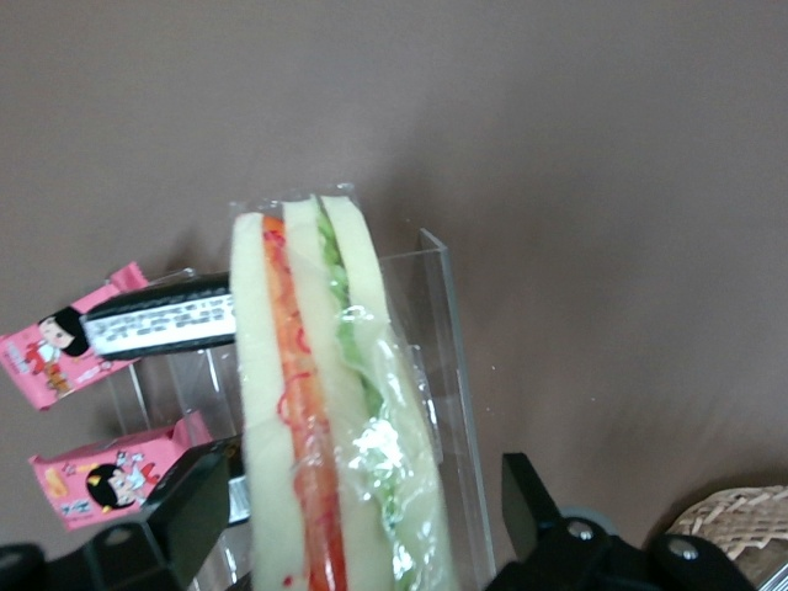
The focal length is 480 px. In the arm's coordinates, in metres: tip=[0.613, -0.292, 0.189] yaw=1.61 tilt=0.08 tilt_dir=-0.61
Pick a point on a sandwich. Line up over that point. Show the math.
Sandwich: at (326, 420)
Where the gripper would land: (369, 459)
Offset right in the picture ~ -0.010 m
Offset up in the picture ~ 0.021 m
Picture right, in the arm's axes = (cos(yaw), sin(yaw)) = (cos(1.61), sin(1.61)) = (-0.039, 0.999)
Picture up, in the arm's axes = (-sin(yaw), cos(yaw)) = (-0.999, -0.039)
Move = offset right * picture right + offset up * picture up = -0.010 * (-0.039, 0.999) + 0.021 * (-0.999, -0.039) = (-0.021, -0.011) m
Target = tip + move = (0.613, -0.292) + (-0.021, -0.011) = (0.592, -0.303) m
Length of the move = sqrt((-0.021)**2 + (-0.011)**2) = 0.024 m
Lined up already (within 0.02 m)? 0.024 >= 0.02, so no
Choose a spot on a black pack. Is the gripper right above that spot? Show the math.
Black pack: at (161, 318)
Where the gripper would land: (369, 459)
Offset right in the picture ~ -0.097 m
Offset up in the picture ~ 0.035 m
Picture right, in the arm's axes = (cos(yaw), sin(yaw)) = (cos(1.61), sin(1.61)) = (-0.039, 0.999)
Picture up, in the arm's axes = (-sin(yaw), cos(yaw)) = (-0.999, -0.039)
Move = offset right * picture right + offset up * picture up = -0.097 * (-0.039, 0.999) + 0.035 * (-0.999, -0.039) = (-0.031, -0.098) m
Target = tip + move = (0.613, -0.292) + (-0.031, -0.098) = (0.582, -0.390) m
Length of the move = sqrt((-0.031)**2 + (-0.098)**2) = 0.103 m
Lined up (within 0.02 m)? 0.103 >= 0.02, so no
